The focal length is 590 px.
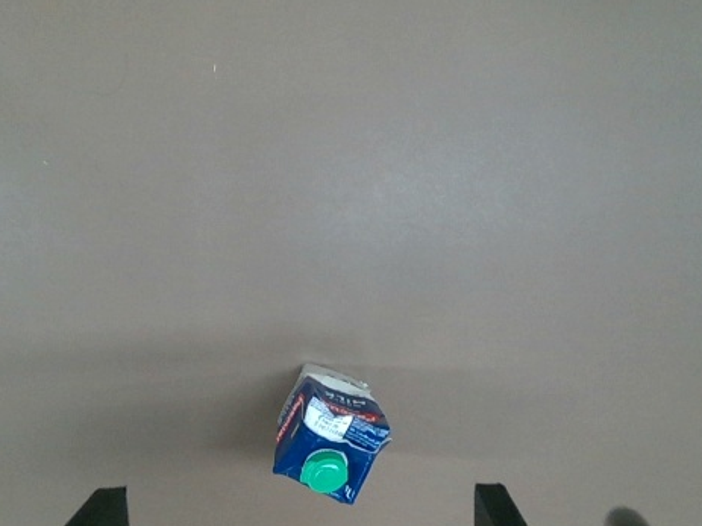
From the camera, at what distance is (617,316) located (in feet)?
2.06

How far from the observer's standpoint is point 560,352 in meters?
0.63

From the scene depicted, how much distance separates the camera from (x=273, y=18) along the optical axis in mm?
612

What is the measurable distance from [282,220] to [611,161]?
1.154 ft

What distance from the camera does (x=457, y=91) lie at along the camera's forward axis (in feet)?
2.03

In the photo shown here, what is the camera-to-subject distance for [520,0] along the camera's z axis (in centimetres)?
61.7

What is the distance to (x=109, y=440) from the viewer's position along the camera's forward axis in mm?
621

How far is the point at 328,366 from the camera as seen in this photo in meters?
0.63

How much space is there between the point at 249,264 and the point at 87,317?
18.3 centimetres

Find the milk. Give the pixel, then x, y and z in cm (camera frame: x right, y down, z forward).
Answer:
(332, 434), at (-1.3, 12.5, 42.2)

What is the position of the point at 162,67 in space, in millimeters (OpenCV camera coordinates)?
(-196, -204, 612)

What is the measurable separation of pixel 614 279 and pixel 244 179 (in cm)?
40.6

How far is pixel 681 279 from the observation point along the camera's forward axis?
62.8 centimetres

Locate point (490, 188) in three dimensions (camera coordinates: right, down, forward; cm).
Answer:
(14.6, -7.8, 62.2)

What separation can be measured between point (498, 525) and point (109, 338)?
0.57 m
